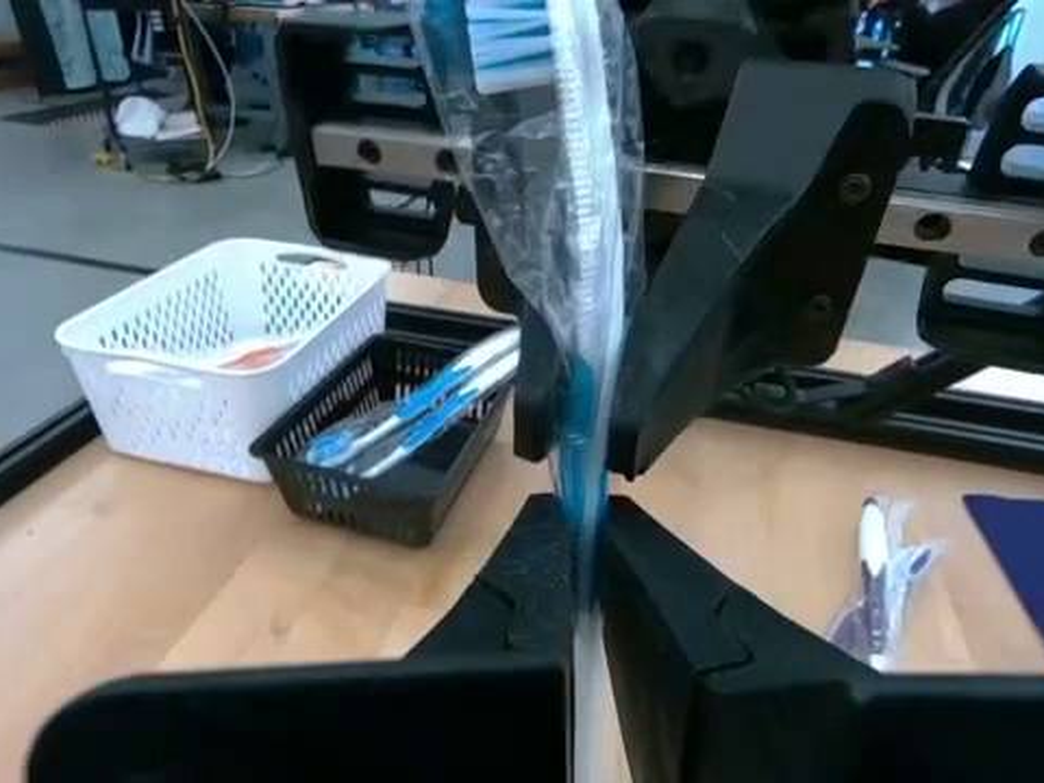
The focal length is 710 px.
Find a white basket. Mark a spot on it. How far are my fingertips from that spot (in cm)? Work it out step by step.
Where the fingertips would meet: pixel (584, 521), depth ≈ 11.0 cm
White basket: pixel (181, 414), depth ≈ 40.9 cm
Ahead = object depth − fingertip depth = 40.9 − 11.0 = 29.9 cm
Right of the fingertips ≈ -20.7 cm
Down from the fingertips ≈ -1.0 cm
Straight-line distance = √(ahead² + right² + down²) = √(29.9² + (-20.7)² + (-1.0)²) = 36.4 cm
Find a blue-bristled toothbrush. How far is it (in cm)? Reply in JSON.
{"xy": [351, 436], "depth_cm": 41.1}
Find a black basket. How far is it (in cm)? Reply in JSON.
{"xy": [390, 507], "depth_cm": 37.6}
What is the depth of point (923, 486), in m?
0.459
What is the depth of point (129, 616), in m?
0.343
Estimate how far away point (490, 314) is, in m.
0.640
